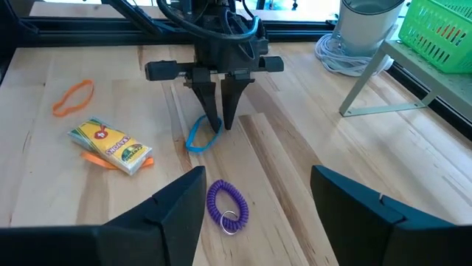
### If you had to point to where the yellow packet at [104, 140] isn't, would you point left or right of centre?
Right

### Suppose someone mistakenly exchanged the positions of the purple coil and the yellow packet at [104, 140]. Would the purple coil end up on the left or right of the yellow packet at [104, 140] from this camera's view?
Left

